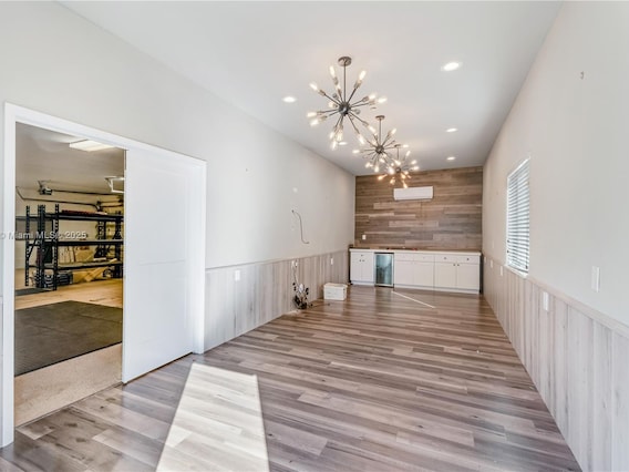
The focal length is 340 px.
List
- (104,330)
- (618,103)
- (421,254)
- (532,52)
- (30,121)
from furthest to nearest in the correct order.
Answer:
(421,254)
(104,330)
(532,52)
(30,121)
(618,103)

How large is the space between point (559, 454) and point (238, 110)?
437cm

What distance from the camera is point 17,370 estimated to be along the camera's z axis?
3.07 meters

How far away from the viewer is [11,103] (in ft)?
6.75

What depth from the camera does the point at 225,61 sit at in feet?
10.2

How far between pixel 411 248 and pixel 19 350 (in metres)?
7.51

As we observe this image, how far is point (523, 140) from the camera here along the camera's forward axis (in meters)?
3.68

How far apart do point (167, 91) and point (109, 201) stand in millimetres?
9337

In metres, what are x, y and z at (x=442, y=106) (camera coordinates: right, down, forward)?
(1.59, -1.61, 4.33)

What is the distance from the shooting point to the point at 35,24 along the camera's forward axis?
218 cm

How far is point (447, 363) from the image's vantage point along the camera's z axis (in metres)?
3.48

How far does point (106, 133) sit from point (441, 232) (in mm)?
7649

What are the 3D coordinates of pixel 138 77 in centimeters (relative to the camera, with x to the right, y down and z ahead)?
(-155, -140, 292)

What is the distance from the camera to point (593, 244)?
1891 millimetres

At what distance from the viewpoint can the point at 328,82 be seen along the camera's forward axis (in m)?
3.53

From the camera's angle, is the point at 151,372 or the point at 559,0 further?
the point at 151,372

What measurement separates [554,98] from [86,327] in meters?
5.81

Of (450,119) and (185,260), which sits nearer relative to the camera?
(185,260)

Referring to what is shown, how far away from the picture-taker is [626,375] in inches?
59.7

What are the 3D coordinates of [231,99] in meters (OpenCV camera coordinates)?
(-0.98, -1.62, 3.99)

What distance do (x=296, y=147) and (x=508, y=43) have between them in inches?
140

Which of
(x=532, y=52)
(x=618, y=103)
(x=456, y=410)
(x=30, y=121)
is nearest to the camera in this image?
(x=618, y=103)

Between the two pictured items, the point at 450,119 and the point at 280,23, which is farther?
the point at 450,119
